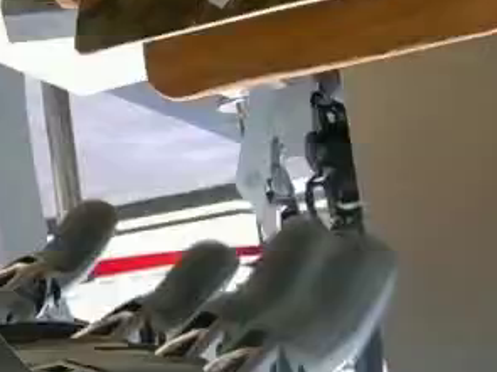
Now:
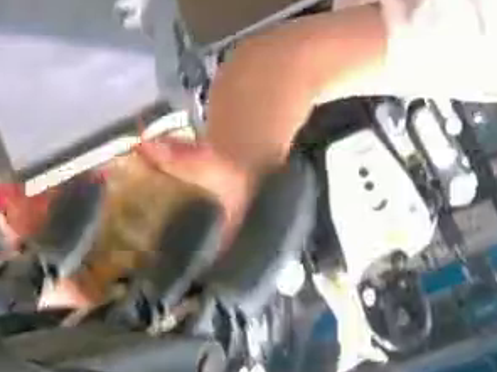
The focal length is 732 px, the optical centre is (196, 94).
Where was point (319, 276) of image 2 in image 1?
out of view
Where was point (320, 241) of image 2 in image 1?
out of view
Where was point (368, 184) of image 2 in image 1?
hidden
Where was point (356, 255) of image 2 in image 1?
out of view
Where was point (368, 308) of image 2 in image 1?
out of view
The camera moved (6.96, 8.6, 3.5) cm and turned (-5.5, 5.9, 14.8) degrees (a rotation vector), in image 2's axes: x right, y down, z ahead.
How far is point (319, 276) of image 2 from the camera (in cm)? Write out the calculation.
Match in image 1: out of view, so can't triangulate
Estimated depth ~ 205.3 cm
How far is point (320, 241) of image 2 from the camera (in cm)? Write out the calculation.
Match in image 1: out of view, so can't triangulate
Estimated depth ~ 203.4 cm
